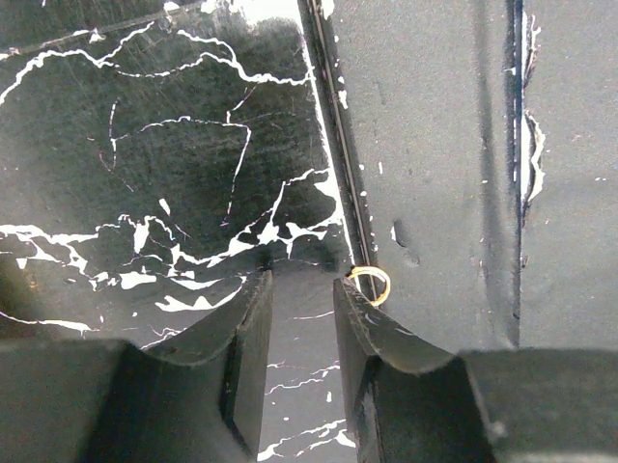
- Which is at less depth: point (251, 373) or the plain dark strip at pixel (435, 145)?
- Point (251, 373).
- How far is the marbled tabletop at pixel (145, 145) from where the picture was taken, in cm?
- Roughly 13.0 centimeters.
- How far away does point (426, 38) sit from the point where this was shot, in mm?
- Roughly 120 millimeters.
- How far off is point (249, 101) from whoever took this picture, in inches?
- Roughly 5.0 inches.
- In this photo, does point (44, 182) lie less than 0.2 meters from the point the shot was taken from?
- Yes.
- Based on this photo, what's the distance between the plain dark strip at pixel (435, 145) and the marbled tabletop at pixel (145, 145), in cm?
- Roughly 10.3 centimeters.
